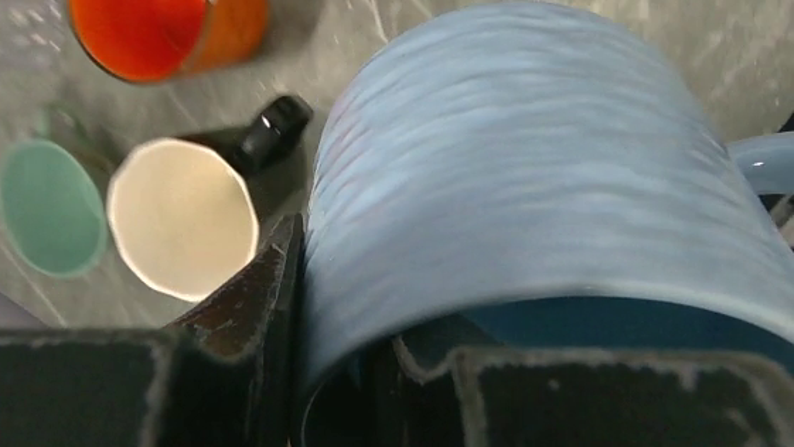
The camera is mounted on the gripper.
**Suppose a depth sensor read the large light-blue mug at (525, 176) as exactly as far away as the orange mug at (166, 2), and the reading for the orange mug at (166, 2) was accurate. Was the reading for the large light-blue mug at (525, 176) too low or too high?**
too high

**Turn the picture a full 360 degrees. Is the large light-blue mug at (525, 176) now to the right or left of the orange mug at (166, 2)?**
right

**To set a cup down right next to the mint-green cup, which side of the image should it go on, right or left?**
left

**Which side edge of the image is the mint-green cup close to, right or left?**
left

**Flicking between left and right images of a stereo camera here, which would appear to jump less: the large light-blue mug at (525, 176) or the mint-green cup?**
the mint-green cup

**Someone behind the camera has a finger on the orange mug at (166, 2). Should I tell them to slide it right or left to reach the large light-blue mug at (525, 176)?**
right

